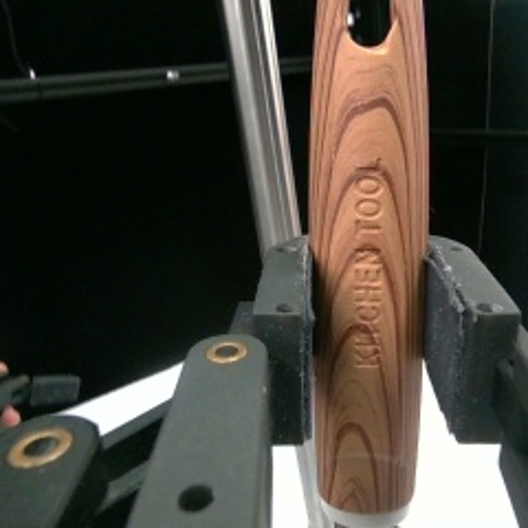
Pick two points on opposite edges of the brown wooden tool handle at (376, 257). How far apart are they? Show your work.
True size ~ 2.2 cm
Edges: (315, 257), (423, 257)
Size in pixels = 423 - 315 = 108 px
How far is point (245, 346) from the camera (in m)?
0.072
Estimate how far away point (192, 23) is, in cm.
113.3
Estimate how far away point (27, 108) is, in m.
0.976
